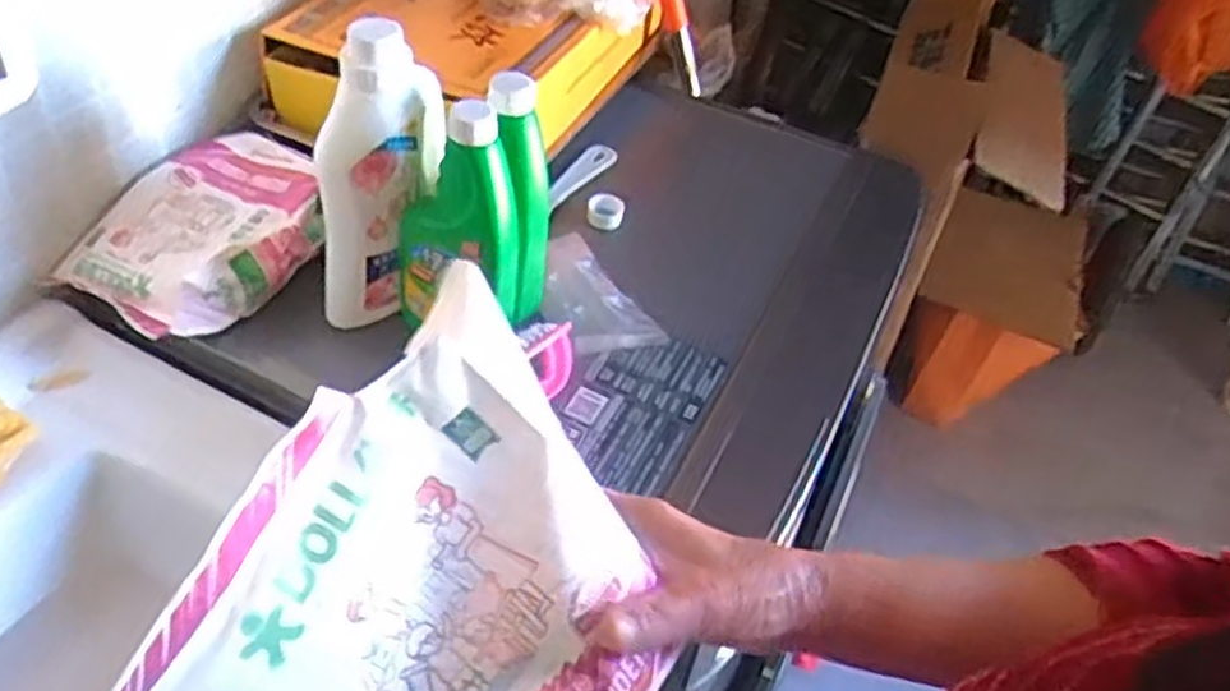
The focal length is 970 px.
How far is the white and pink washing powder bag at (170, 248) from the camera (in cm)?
80.9
